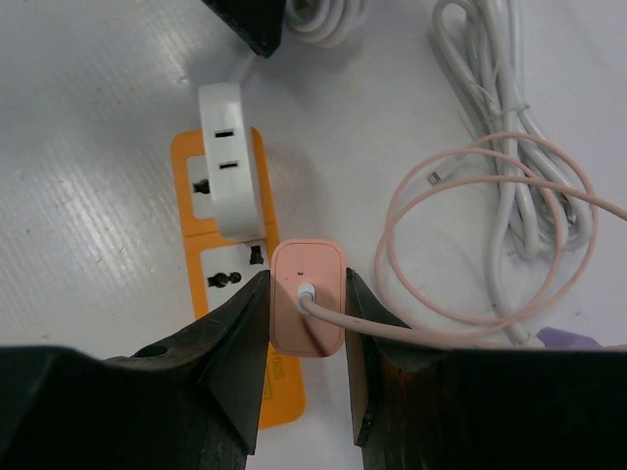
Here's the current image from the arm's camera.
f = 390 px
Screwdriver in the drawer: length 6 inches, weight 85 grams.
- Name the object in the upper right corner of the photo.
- It is a bundled white cable.
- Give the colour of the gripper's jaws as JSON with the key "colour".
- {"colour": "black"}
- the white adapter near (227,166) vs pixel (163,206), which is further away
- It would be pixel (163,206).
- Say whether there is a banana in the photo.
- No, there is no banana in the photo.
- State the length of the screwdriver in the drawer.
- The screwdriver in the drawer is 6 inches long.
